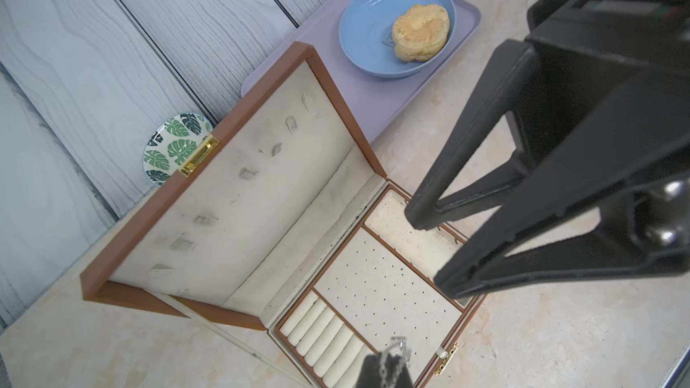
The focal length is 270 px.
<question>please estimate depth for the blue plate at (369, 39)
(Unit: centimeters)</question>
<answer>~48.3 cm</answer>
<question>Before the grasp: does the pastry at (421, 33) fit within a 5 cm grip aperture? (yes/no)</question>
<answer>no</answer>
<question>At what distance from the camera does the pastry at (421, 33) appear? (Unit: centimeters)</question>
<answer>~42.4 cm</answer>
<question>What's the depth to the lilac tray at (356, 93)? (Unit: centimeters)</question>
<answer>~45.6 cm</answer>
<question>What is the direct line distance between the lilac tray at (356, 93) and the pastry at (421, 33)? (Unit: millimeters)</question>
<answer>~134 mm</answer>
